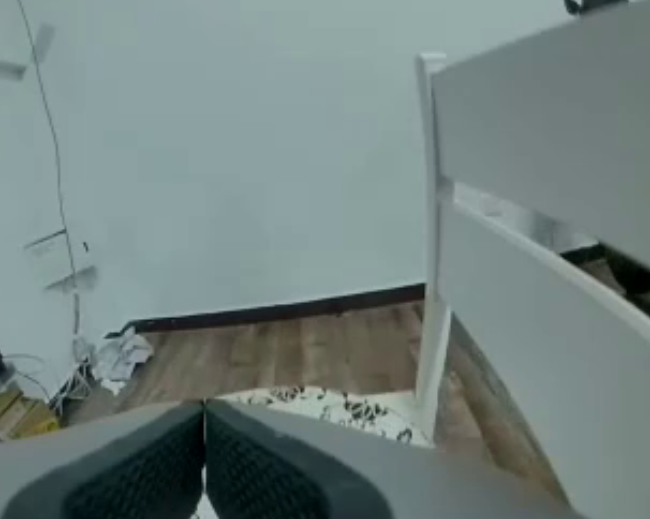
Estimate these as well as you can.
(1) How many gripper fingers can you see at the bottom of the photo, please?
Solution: Two fingers
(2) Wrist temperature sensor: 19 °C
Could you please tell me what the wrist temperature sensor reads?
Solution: 19 °C
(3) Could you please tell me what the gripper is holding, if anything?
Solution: The gripper doesn't appear to be holding anything.
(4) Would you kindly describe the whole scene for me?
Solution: The view shows a pale wall with a dark skirting board above a wood-look floor, and a white piece of furniture with wide slats on the right. Something white with a dark pattern lies near the middle, partly hidden by the gripper. On the left, a cable runs down the wall towards a crumpled white item, some cords and a yellowish object.
(5) If I'm looking through this camera, how far away is the spot at pixel (331, 404) in m?
Solution: 0.425 m, roughly.
